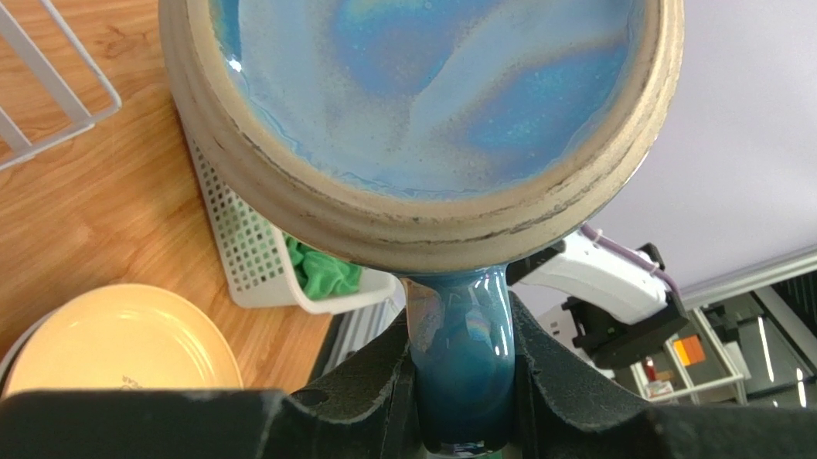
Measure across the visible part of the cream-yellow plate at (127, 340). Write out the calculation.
Real size ≈ 15.9 cm
Opposite edges: (27, 342), (221, 334)
Size in pixels = √((221 - 27)² + (342 - 334)²) = 194 px
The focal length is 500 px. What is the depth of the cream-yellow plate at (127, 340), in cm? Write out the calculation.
Depth = focal length × real size / size in pixels = 500 × 15.9 / 194 = 41.0 cm
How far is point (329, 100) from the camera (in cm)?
7.8
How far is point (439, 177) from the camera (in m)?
0.075
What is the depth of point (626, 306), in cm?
48.2
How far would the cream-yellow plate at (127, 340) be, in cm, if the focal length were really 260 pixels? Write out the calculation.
Depth = focal length × real size / size in pixels = 260 × 15.9 / 194 = 21.3 cm
